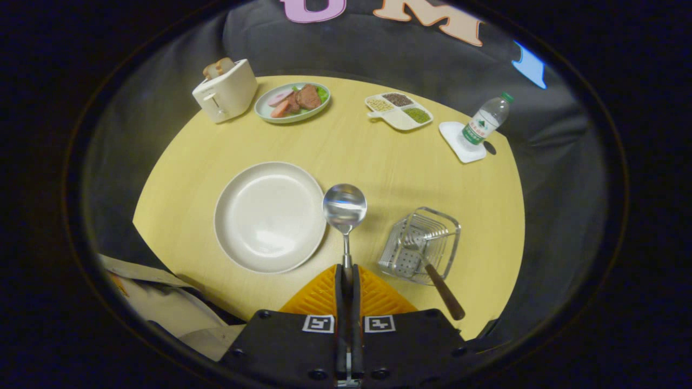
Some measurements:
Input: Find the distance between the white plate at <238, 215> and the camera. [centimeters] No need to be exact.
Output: Around 30 centimeters
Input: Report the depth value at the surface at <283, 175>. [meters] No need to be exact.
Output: Around 0.33 meters
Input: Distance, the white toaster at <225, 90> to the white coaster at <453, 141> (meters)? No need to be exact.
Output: Around 0.61 meters
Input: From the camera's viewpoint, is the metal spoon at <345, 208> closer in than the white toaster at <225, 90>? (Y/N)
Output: Y
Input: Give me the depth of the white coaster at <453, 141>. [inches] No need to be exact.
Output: Around 15 inches
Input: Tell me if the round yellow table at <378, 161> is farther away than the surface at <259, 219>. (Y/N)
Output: Y
